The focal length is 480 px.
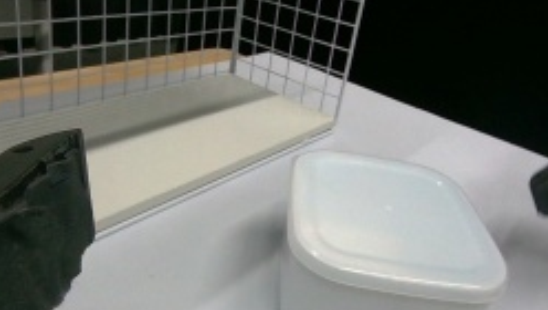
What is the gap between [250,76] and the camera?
23.90 inches

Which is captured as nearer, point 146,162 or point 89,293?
point 89,293

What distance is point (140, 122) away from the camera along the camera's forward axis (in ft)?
1.40

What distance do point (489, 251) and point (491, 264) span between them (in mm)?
12

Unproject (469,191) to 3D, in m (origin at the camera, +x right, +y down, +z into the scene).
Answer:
(0.182, 0.033, 0.445)

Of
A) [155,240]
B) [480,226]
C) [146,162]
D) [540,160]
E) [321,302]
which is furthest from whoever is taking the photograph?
[540,160]

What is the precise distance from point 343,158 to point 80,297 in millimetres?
176

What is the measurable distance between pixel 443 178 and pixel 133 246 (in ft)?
0.67

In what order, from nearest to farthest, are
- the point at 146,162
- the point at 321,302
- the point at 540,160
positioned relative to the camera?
the point at 321,302 → the point at 146,162 → the point at 540,160

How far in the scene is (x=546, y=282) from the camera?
34.1 cm

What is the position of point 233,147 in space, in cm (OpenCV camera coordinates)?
(-3.5, -0.7, 41.5)

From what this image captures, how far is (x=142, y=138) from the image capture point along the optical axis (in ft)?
1.32

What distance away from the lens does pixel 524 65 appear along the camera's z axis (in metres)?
1.09

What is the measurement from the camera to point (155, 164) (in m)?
0.37

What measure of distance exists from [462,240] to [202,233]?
0.17 meters

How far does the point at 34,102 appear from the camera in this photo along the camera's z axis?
0.45 m

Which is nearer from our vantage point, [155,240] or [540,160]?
[155,240]

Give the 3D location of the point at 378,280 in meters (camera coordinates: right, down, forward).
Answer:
(0.048, 0.056, 0.219)

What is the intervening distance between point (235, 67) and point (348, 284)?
417 millimetres

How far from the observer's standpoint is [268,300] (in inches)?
11.20

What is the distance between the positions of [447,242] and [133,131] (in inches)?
10.76

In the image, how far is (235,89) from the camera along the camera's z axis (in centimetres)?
53.3

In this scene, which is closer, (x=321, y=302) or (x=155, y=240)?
(x=321, y=302)
